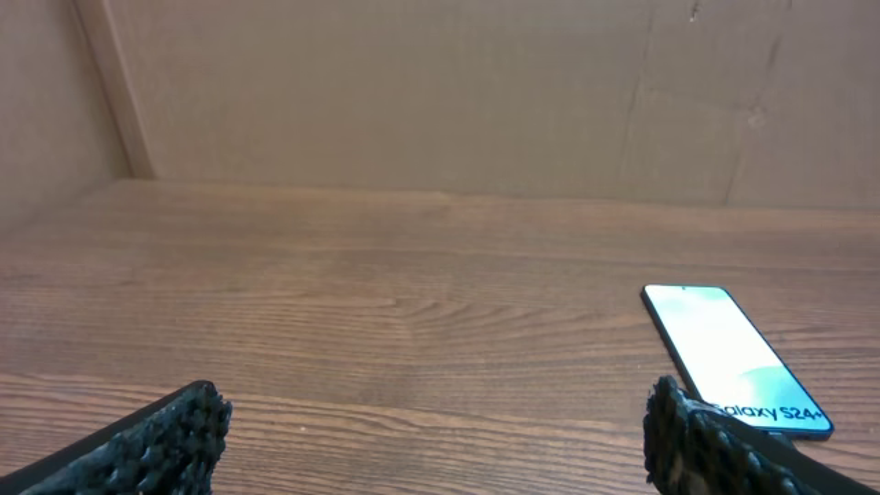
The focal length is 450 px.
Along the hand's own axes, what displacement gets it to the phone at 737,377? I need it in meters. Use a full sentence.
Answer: Shift 0.213 m to the right, 0.150 m down and 0.174 m forward.
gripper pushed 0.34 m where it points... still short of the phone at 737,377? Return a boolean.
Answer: false
